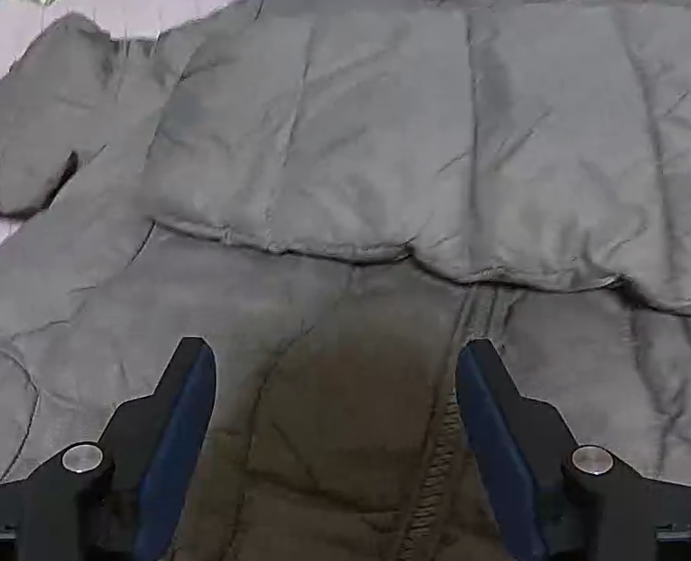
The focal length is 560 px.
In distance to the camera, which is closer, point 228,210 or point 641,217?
point 641,217

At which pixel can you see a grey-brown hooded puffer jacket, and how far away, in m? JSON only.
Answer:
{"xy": [570, 160], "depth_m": 0.182}

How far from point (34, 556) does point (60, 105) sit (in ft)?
0.97

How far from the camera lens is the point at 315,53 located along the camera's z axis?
0.24 metres

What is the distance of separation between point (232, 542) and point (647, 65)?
23.7 centimetres

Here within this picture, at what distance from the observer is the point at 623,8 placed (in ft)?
0.73

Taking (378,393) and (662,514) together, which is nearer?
(662,514)

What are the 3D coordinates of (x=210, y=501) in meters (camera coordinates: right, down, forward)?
(-0.041, 0.070, 0.161)

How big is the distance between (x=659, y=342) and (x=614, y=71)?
11.6 cm

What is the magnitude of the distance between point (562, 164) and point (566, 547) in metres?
0.14

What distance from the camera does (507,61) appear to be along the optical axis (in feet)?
0.71

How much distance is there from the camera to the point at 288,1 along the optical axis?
33.1 cm

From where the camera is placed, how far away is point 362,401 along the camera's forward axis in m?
0.17

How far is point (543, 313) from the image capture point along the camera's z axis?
176mm

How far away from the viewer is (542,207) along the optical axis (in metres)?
0.18

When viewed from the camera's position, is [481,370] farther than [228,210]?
No

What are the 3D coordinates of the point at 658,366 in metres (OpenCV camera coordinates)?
(0.097, 0.030, 0.152)

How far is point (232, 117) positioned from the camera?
0.23 m
